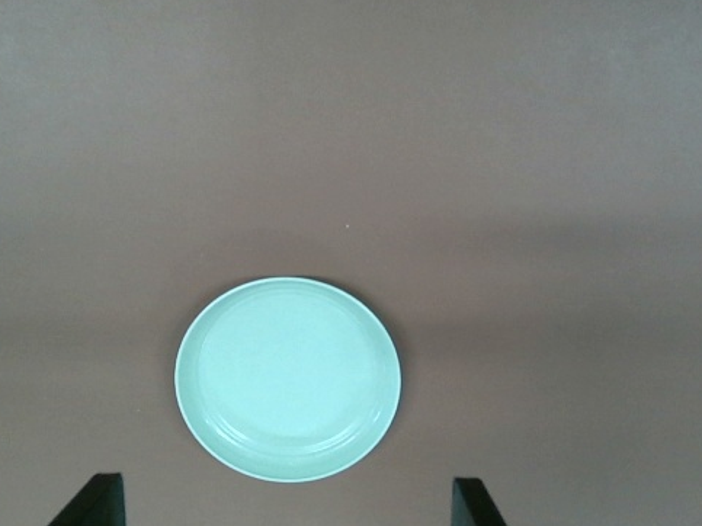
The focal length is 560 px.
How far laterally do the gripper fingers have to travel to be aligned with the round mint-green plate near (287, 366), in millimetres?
About 26 millimetres left.
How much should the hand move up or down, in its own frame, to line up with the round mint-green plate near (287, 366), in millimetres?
The gripper should go 55 millimetres down.
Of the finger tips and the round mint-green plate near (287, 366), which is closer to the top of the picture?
The round mint-green plate near (287, 366) is closer to the top edge than the finger tips.
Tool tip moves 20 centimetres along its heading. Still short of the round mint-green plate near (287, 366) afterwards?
Yes.
